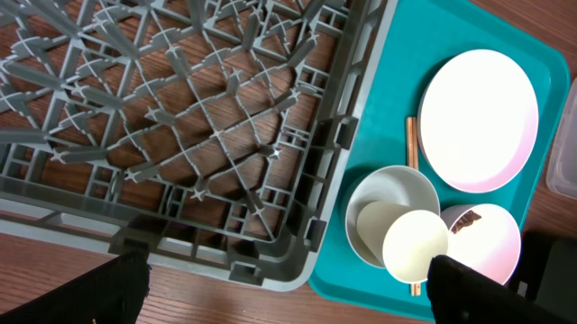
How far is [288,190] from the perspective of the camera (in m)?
0.341

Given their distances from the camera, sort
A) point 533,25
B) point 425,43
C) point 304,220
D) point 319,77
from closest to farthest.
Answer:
point 304,220
point 319,77
point 425,43
point 533,25

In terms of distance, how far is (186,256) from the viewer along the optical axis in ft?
0.797

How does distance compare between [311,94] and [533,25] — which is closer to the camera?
[311,94]

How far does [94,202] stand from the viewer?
287 mm

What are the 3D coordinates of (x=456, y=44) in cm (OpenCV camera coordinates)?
(22.2, -15.8, 38.7)

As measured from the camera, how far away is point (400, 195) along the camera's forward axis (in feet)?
1.238

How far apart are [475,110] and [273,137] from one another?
280 millimetres

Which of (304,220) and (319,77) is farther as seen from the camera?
(319,77)

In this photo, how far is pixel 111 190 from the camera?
29.2cm

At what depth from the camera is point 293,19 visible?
32.8 centimetres

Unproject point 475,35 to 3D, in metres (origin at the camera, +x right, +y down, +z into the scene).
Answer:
(0.251, -0.172, 0.391)

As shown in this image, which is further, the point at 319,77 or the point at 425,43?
the point at 425,43

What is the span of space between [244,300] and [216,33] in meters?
0.305

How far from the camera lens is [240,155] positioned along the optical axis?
33.1 cm

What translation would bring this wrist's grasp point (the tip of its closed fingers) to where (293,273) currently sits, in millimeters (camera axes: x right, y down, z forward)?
(4, 66, 169)

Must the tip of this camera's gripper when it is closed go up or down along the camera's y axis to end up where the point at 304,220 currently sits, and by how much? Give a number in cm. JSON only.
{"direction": "down", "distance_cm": 2.4}

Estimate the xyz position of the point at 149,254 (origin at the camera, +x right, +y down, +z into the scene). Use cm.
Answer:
(-11.0, 7.1, 22.7)

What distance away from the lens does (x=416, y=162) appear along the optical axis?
37.9 centimetres

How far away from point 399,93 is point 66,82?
36.8 centimetres

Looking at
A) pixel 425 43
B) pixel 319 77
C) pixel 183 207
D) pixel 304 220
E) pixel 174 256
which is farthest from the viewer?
pixel 425 43

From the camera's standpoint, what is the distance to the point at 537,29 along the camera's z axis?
41.8 centimetres

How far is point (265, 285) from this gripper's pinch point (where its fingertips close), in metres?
0.170

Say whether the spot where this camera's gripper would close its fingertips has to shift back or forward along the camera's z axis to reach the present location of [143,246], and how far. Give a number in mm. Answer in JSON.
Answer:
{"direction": "forward", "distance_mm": 145}

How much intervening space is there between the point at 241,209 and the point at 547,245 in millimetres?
427

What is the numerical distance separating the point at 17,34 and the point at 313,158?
0.308 meters

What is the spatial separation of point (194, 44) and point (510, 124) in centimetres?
42.8
